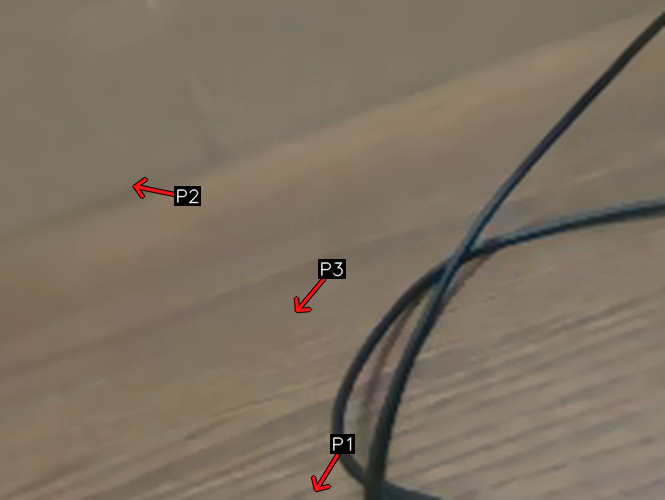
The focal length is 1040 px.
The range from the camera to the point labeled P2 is 69.1 cm.
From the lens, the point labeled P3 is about 50.5 cm away.
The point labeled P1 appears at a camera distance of 39.6 cm.
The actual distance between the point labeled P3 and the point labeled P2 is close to 23.0 cm.
